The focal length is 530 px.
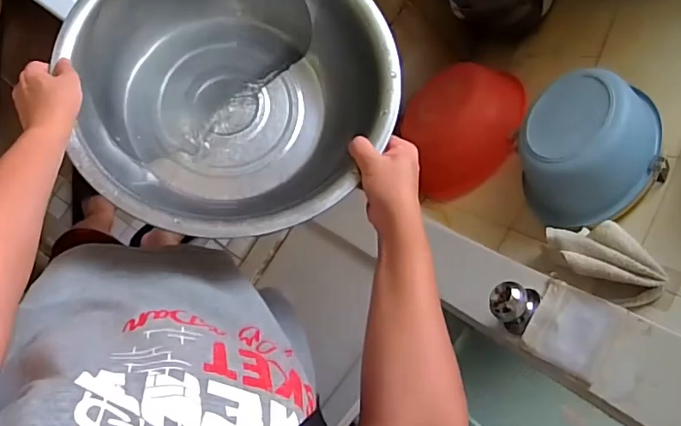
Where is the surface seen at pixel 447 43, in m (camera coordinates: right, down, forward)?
(0.369, -0.528, 1.645)

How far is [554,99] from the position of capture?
99.5cm

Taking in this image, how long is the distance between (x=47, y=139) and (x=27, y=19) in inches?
33.86

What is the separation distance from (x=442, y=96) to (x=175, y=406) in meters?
1.148

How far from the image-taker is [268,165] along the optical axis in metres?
0.692

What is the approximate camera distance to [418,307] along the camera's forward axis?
0.504m

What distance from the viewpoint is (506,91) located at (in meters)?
1.272

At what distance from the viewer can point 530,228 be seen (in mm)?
1079

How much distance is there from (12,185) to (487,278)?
0.641 m

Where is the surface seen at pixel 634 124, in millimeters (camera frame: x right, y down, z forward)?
(570, -139, 881)

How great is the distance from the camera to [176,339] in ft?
1.216

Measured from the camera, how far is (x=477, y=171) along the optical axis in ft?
4.155

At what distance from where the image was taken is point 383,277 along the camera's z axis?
530 millimetres

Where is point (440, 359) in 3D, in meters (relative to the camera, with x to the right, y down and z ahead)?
(0.099, 0.135, 0.477)

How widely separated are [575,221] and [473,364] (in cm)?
42.0

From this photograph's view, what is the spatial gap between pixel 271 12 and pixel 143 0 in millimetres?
180

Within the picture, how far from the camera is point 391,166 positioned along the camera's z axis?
22.26 inches
